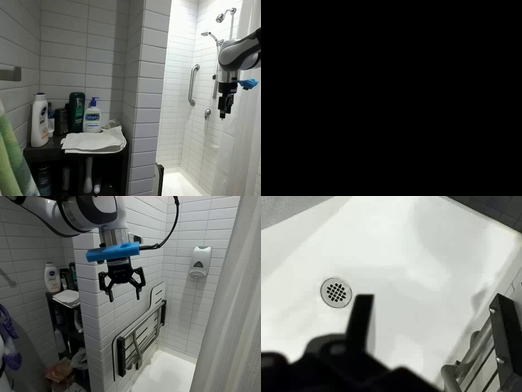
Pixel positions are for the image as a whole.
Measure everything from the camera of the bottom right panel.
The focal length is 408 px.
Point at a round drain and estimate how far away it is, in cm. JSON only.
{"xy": [336, 291], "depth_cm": 146.9}
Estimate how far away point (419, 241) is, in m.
1.36
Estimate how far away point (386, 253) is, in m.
1.40
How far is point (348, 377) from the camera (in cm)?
10.3
